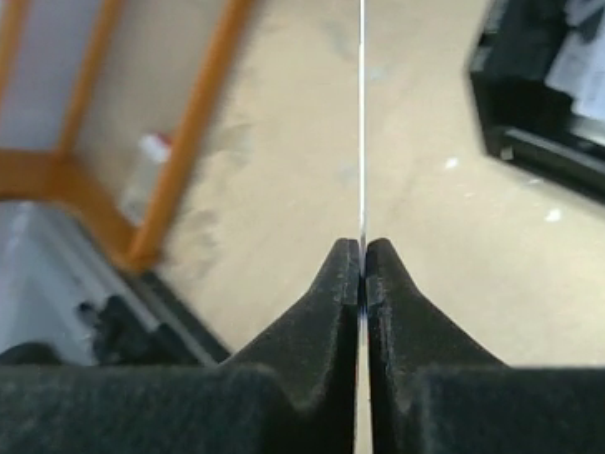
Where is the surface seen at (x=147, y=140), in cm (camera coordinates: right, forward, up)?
(-13.2, 56.9, 7.5)

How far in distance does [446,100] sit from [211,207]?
0.766ft

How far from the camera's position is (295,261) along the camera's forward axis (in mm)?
485

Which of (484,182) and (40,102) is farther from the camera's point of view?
(40,102)

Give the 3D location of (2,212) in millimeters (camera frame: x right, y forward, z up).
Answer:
(-328, 751, 18)

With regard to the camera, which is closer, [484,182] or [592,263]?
[592,263]

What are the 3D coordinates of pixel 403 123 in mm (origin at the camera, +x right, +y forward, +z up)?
(65, 414, 66)

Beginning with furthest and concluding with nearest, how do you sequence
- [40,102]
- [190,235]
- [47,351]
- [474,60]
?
[40,102]
[190,235]
[47,351]
[474,60]

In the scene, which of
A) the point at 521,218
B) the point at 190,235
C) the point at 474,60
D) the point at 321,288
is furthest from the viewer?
the point at 190,235

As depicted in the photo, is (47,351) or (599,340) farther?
(47,351)

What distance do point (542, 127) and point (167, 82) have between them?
14.20 inches

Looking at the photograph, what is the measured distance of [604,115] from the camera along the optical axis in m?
0.303

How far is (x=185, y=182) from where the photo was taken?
0.563 m

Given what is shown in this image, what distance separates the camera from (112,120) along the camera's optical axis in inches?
24.99

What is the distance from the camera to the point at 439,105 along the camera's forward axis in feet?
1.292

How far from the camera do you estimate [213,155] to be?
0.544m

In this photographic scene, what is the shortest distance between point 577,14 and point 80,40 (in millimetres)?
484

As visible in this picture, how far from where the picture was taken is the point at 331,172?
457mm

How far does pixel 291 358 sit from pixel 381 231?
350 mm

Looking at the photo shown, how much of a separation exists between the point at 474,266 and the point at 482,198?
0.134ft

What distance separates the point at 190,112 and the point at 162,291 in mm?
174

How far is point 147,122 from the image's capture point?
59.8cm

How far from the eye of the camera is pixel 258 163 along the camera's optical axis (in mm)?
507
